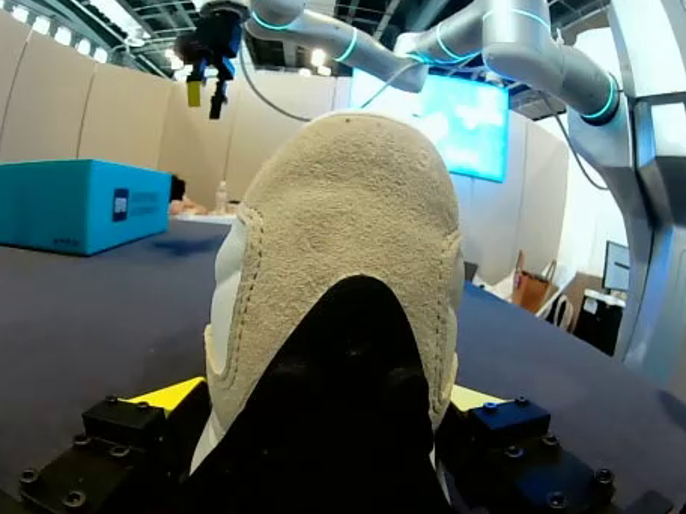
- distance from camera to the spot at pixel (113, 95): 1.8 meters
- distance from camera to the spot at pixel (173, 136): 2.3 meters
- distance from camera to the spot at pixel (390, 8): 3.9 meters
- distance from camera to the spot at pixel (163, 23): 3.6 meters
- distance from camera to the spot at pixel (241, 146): 2.3 meters
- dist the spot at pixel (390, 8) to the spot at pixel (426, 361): 5.6 meters
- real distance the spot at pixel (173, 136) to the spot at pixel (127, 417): 2.9 meters
